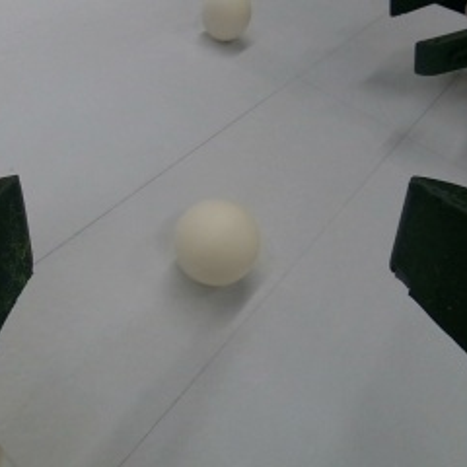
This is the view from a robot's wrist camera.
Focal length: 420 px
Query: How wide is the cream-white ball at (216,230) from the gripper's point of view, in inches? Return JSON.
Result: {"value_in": 1.5}
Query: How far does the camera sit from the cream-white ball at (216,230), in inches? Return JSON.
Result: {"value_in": 7.2}
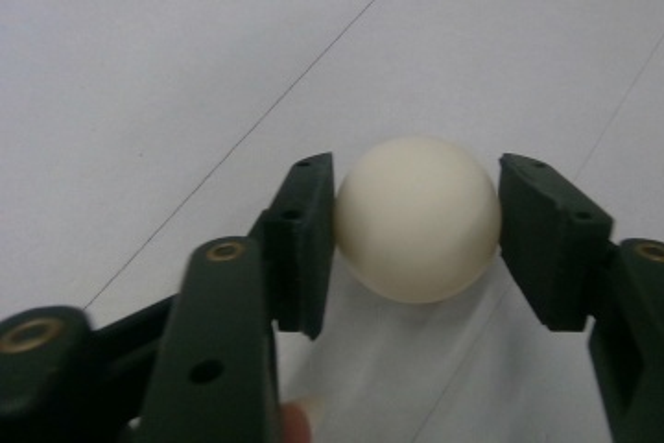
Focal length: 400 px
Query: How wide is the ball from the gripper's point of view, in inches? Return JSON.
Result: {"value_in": 1.6}
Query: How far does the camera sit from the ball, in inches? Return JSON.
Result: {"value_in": 3.6}
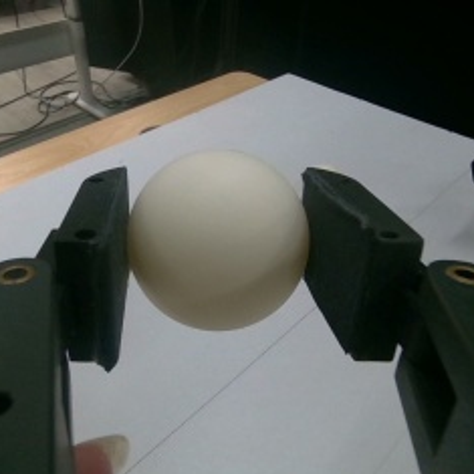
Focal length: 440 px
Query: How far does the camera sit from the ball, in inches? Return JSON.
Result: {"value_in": 3.9}
